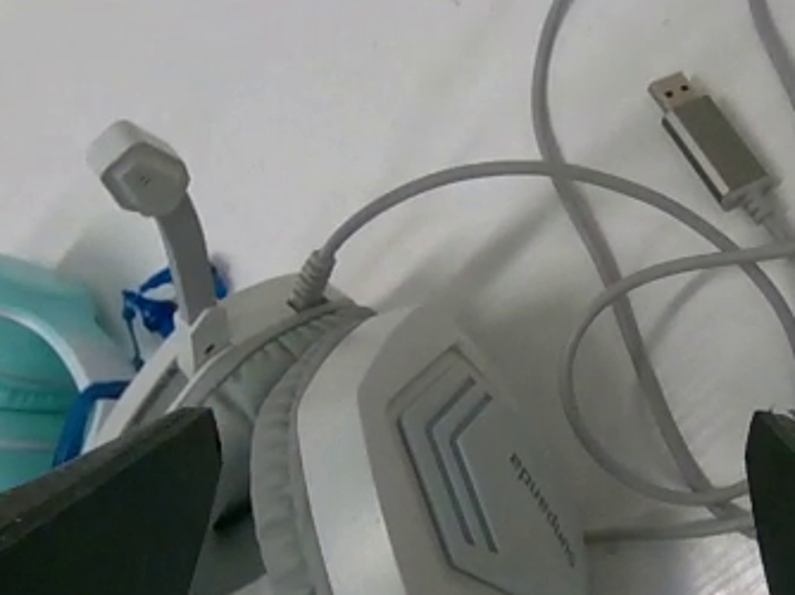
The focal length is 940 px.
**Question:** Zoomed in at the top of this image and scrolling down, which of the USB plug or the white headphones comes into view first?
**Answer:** the USB plug

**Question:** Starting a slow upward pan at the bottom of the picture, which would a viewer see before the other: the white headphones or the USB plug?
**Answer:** the white headphones

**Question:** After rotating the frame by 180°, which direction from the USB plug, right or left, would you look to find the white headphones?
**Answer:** right

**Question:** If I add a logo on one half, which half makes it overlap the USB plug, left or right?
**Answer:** right

